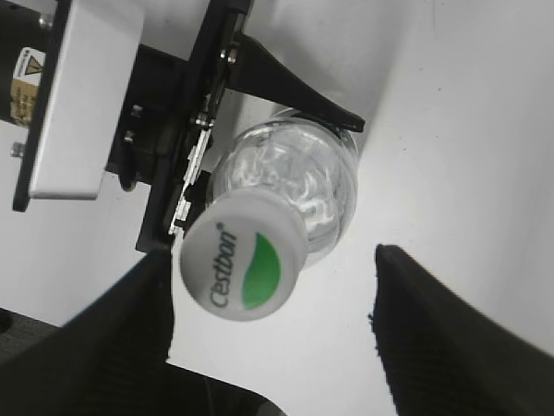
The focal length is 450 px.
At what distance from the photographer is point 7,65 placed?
19.2cm

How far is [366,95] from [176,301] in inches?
7.91

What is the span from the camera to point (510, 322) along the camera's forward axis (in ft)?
0.942

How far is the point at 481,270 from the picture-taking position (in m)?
0.280

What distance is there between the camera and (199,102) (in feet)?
0.689

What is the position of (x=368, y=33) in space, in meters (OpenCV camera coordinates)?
(0.052, -0.098, 0.252)

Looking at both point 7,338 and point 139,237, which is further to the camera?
point 7,338

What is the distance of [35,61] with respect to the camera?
0.192m

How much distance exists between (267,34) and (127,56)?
0.145 metres

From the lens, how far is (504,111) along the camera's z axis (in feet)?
0.815

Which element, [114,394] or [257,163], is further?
[257,163]

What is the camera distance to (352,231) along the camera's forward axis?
0.291 metres

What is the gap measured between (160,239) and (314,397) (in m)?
0.183

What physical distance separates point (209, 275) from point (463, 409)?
0.200 ft

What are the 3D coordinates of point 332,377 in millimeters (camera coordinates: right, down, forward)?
(40, 121, 332)

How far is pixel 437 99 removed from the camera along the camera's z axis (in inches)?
10.02

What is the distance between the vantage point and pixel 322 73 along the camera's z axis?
0.264m

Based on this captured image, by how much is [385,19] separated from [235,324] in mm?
228

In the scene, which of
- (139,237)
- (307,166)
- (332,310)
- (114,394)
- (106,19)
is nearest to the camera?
(114,394)

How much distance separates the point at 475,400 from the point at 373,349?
26.3cm

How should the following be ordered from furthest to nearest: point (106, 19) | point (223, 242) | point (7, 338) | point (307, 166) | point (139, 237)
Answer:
1. point (7, 338)
2. point (139, 237)
3. point (307, 166)
4. point (106, 19)
5. point (223, 242)

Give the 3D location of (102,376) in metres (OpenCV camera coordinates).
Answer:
(-0.028, 0.027, 0.075)

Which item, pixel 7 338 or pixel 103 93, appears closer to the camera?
pixel 103 93
